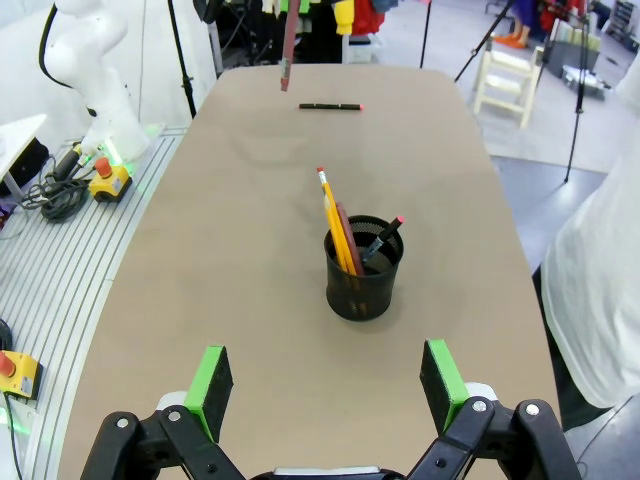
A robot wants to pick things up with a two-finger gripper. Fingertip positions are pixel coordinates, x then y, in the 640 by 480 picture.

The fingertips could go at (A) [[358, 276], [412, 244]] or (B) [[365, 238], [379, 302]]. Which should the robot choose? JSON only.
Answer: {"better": "B", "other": "slips"}

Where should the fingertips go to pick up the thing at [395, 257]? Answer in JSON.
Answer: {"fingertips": [[319, 275], [364, 241]]}

